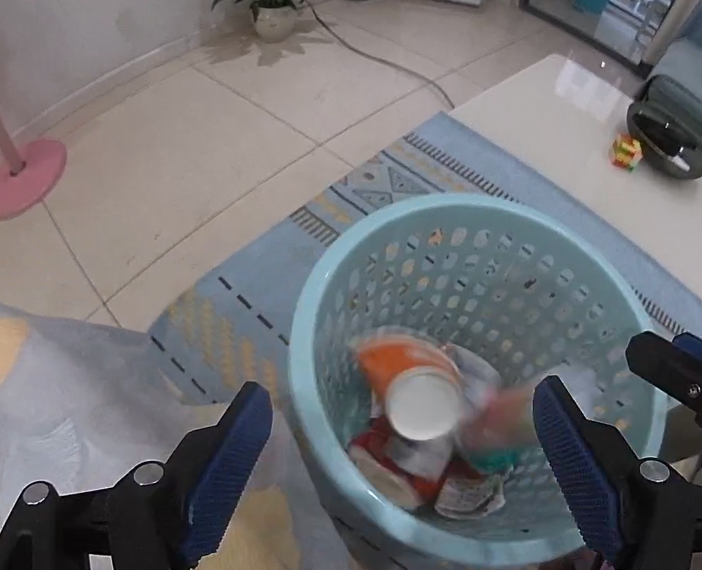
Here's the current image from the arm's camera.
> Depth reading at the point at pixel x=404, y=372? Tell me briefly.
Around 11.4 inches.
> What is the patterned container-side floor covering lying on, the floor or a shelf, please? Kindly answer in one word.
Floor
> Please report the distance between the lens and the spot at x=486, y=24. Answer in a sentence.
It's roughly 78.9 inches from the lens.
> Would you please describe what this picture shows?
Two black gripper fingers with blue pads are positioned around a light blue perforated basket holding assorted items, with a patterned rug and a tiled floor around it.
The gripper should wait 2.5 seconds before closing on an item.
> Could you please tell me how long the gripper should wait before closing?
2.5 seconds
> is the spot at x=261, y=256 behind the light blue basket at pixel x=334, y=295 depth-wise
Yes
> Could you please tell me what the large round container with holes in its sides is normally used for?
Holding rubbish or other items
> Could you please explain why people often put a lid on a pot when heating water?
A lid keeps the heat in, so the water boils sooner.
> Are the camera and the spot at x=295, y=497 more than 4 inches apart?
Yes
